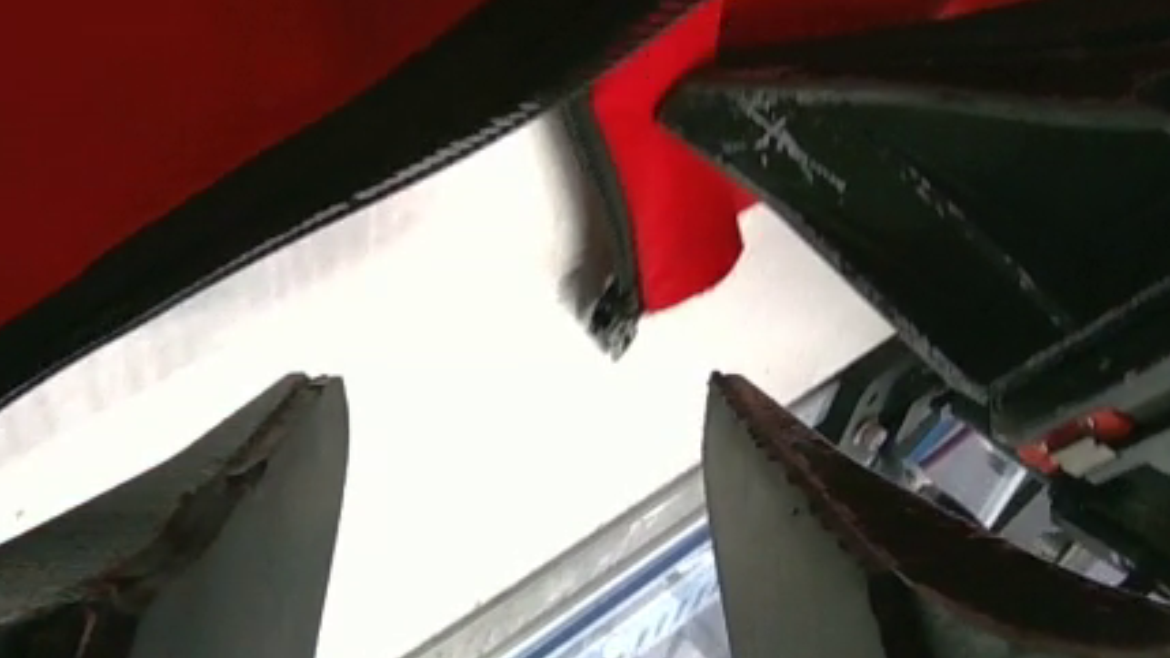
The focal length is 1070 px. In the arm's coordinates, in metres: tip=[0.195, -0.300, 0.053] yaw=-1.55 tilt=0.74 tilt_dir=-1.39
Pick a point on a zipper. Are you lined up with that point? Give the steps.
Zipper: pixel (612, 307)
Spot straight below the gripper: (361, 254)
Error right in the picture ≈ 0.055 m
Error up in the picture ≈ -0.046 m
Picture right, in the arm's axes = (cos(yaw), sin(yaw)) = (cos(-1.55), sin(-1.55)) = (0.021, -1.000)
Picture up, in the arm's axes = (-sin(yaw), cos(yaw)) = (1.000, 0.021)
Move = error right × picture right + error up × picture up = 0.055 × (0.021, -1.000) + (-0.046) × (1.000, 0.021) = (-0.045, -0.056) m
Target = tip + move = (0.195, -0.300) + (-0.045, -0.056) = (0.150, -0.356) m
Distance to move = √((-0.045)² + (-0.056)²) = 0.072 m
Lined up (within 0.02 m)? 0.072 ≥ 0.02, so no
